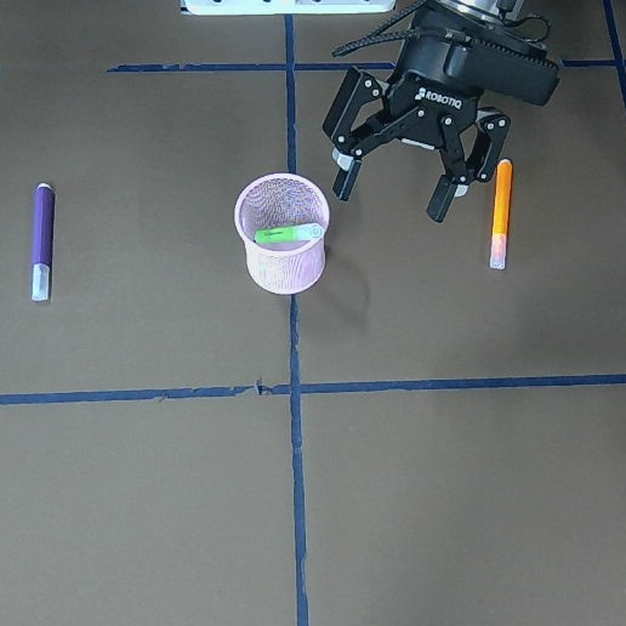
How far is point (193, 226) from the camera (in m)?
0.906
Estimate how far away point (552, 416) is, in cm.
83.9
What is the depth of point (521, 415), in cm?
83.4
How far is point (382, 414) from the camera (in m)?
0.829
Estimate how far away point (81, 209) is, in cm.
90.8
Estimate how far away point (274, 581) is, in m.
0.760
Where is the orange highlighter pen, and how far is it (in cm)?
(505, 175), 93.8 cm
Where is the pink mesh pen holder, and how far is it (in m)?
(280, 216), 0.896 m
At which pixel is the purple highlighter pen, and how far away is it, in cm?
(44, 194), 90.2 cm
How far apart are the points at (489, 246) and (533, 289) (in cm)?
6.7
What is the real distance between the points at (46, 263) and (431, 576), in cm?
49.8
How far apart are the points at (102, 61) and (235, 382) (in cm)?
43.0
